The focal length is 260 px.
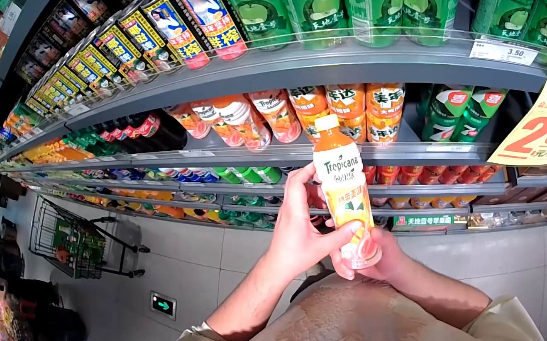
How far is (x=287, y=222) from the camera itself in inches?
12.68

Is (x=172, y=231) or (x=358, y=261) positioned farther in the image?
(x=172, y=231)

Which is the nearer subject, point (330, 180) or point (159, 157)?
point (330, 180)

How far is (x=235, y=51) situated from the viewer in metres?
0.312

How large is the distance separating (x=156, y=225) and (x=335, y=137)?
2.090 m

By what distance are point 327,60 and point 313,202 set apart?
206 millimetres

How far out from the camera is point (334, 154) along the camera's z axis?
0.985ft

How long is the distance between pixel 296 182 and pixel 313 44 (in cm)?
17.4

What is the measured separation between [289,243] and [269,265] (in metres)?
0.048

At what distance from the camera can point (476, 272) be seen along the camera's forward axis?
114.0cm

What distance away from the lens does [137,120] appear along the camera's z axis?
1.725ft

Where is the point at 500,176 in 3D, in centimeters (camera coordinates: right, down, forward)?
(72.9, 1.8, 58.4)

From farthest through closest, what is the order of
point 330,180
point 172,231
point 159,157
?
point 172,231
point 159,157
point 330,180

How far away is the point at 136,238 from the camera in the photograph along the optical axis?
2011mm

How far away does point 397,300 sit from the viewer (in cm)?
32.6

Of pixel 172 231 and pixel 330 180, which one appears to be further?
pixel 172 231

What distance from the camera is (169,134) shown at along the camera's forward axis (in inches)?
24.99

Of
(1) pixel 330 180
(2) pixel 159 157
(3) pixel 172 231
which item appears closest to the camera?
(1) pixel 330 180

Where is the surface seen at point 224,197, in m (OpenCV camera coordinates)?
(-0.248, 0.133, 1.268)

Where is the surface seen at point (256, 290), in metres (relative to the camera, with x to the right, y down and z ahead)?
(-0.029, 0.173, 0.341)

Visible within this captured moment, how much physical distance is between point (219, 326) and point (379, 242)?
29.9 centimetres

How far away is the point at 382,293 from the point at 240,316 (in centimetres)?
23.2

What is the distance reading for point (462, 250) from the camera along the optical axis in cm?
118.4
